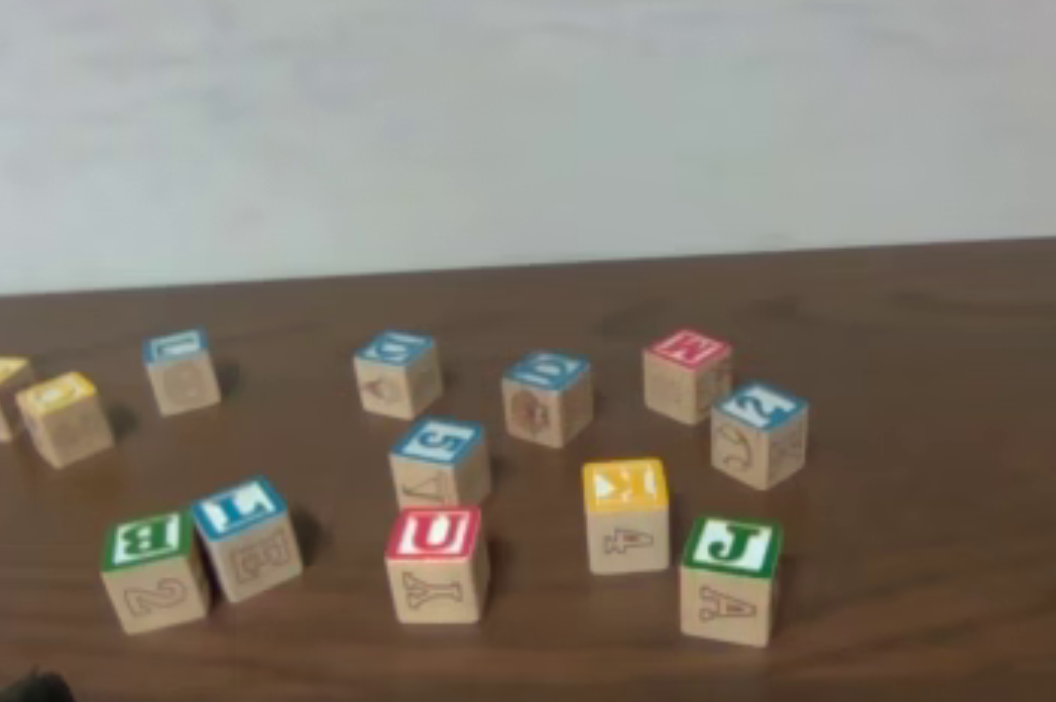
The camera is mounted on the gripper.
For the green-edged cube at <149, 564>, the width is 1.2 inches.
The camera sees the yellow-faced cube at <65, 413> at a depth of 17.6 inches.
